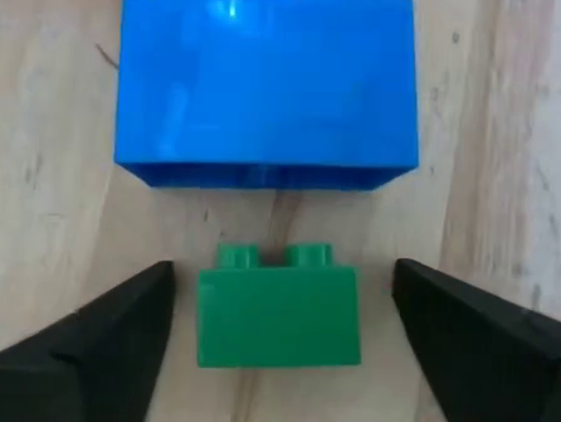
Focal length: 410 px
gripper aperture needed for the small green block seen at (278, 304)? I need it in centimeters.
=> 2.1 centimeters
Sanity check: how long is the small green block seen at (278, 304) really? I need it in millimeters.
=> 33 millimeters
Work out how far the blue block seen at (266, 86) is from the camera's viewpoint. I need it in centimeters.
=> 8.8 centimeters
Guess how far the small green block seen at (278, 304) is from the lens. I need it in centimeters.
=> 8.3 centimeters
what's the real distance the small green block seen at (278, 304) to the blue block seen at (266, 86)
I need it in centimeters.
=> 4.6 centimeters
